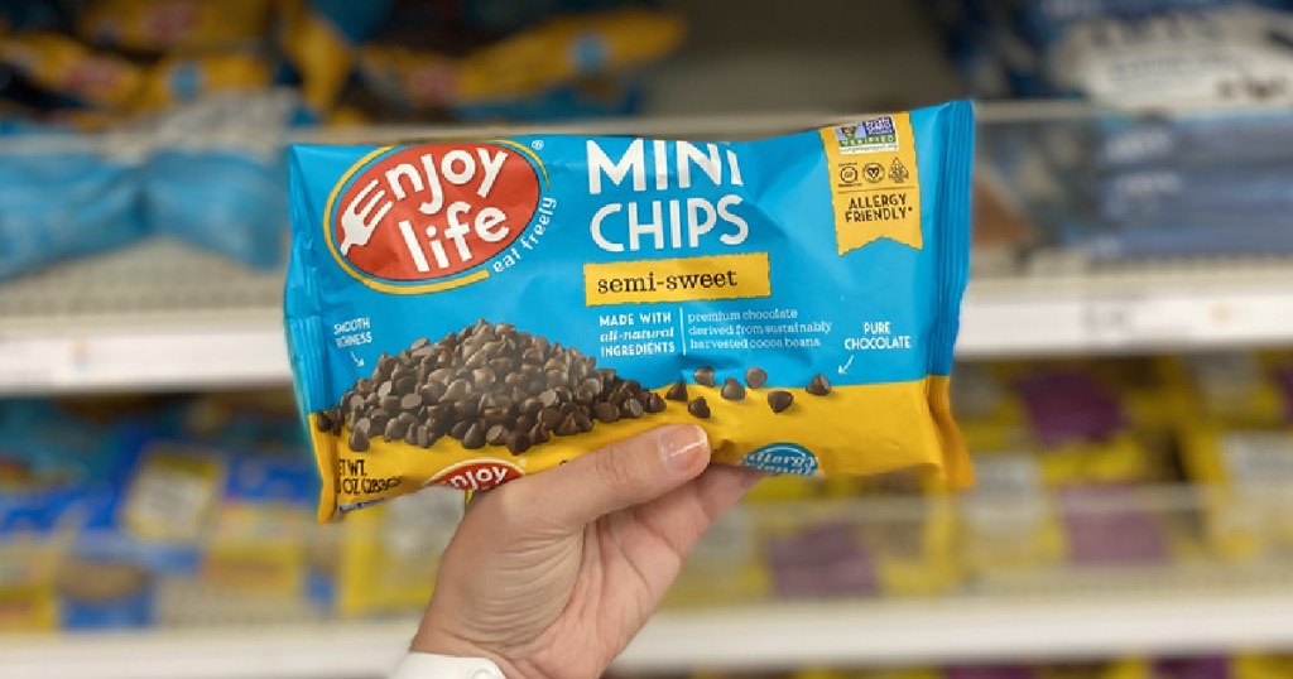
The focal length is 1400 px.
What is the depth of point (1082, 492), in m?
0.660
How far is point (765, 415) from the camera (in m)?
0.445
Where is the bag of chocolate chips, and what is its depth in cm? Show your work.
Location: (628, 303)
Edge pixels: (286, 318), (964, 282)
Apparent span = sqrt((964 - 286)^2 + (318 - 282)^2) = 679 px
Real span ≈ 21.5 cm
Depth = focal length * real span / apparent span = 1400 * 21.5 / 679 = 44.3 cm
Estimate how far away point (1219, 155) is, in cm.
57.1
